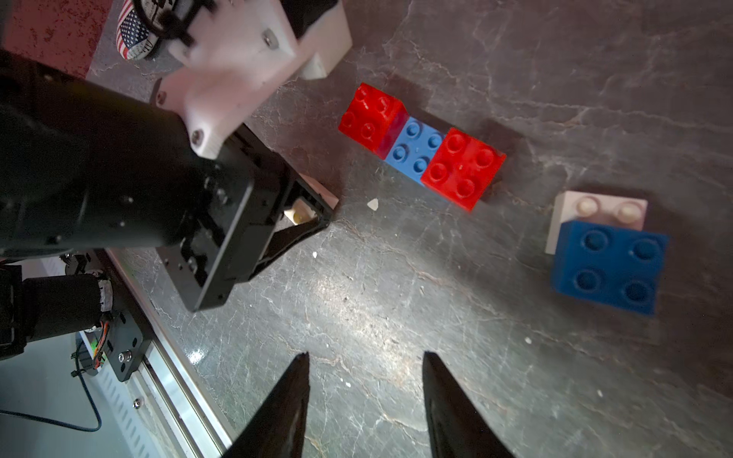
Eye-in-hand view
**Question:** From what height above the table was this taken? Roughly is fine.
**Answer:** Roughly 18 cm.

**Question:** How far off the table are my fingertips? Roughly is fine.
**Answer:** Roughly 9 cm.

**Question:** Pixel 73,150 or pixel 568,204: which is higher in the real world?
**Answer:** Pixel 73,150.

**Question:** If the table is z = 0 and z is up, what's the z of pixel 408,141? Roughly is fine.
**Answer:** Roughly 2 cm.

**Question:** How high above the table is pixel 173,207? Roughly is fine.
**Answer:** Roughly 12 cm.

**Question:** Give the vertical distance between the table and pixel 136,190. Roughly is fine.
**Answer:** Roughly 13 cm.

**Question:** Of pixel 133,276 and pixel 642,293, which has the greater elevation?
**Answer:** Pixel 642,293.

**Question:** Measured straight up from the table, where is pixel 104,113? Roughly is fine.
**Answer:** Roughly 14 cm.

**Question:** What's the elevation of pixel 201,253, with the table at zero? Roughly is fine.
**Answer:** Roughly 11 cm.

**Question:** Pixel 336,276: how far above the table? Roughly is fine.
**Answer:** Roughly 0 cm.

